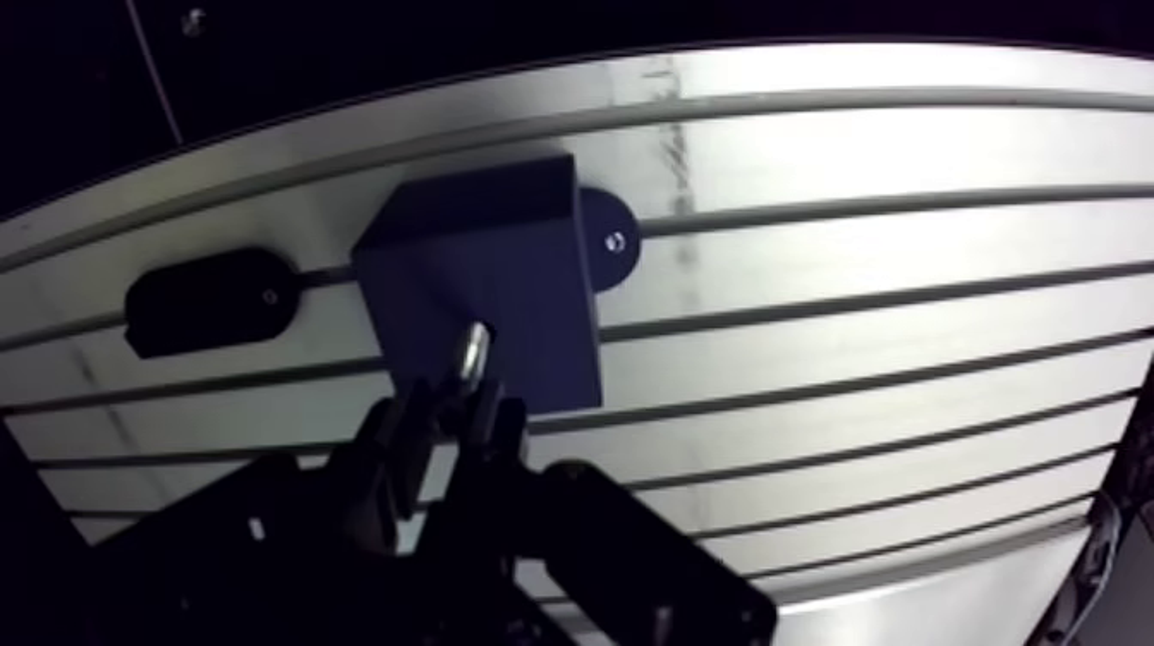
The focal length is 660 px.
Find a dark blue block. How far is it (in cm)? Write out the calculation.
Location: (471, 248)
Edges: (370, 312), (587, 280)
Size in pixels = √((587 − 370)² + (312 − 280)²) = 219 px
Actual size ≈ 7.4 cm
Distance from the camera = focal length × actual size / size in pixels = 660 × 7.4 / 219 = 22.3 cm
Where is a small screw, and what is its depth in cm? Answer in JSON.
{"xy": [615, 241], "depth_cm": 26.8}
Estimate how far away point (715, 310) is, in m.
0.297
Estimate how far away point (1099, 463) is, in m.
0.365
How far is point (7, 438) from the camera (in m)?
0.343
